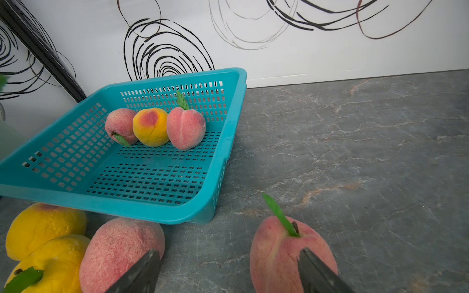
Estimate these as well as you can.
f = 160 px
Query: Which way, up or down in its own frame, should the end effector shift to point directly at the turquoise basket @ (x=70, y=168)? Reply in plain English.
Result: For pointing at the turquoise basket @ (x=70, y=168), the required vertical shift in the tool frame is down.
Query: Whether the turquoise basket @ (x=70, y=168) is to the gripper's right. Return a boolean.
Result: false
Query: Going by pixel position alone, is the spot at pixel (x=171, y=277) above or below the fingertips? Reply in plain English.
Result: The spot at pixel (x=171, y=277) appears below the fingertips in the picture.
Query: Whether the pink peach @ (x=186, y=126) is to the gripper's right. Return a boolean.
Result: false
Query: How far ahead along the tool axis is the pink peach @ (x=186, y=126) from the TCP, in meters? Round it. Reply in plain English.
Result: To be level with the pink peach @ (x=186, y=126), the gripper must still advance 0.21 m.
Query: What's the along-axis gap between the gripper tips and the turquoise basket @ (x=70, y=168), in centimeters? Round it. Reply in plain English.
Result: Ignoring sideways offset, the turquoise basket @ (x=70, y=168) is ahead of the fingertips along the tool axis by 19 cm.
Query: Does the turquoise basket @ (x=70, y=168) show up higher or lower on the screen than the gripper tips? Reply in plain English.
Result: In the image, the turquoise basket @ (x=70, y=168) appears higher than the gripper tips.
